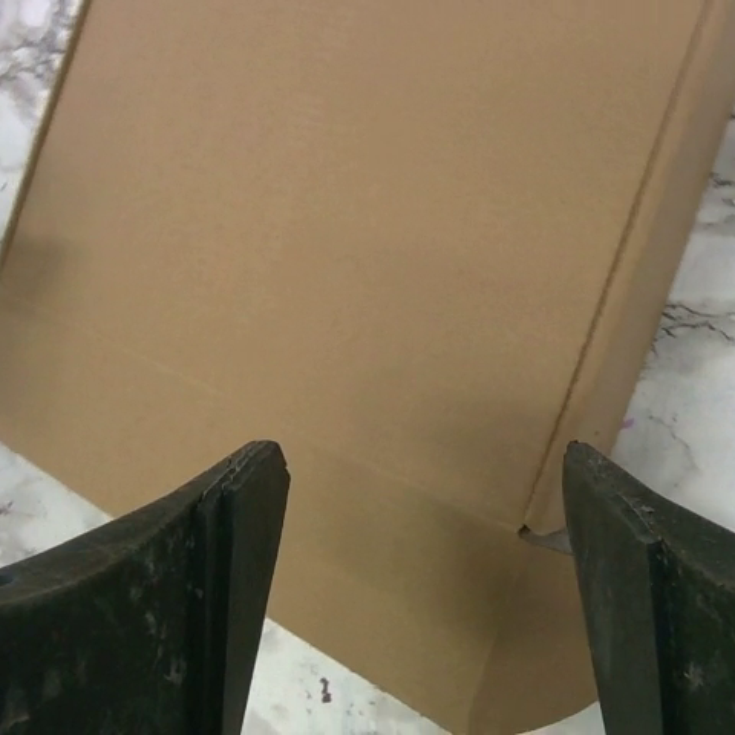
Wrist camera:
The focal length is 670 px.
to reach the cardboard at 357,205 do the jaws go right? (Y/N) N
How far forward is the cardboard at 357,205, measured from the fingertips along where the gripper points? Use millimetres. 92
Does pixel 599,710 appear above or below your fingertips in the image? below
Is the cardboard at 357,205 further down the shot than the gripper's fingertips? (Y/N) N
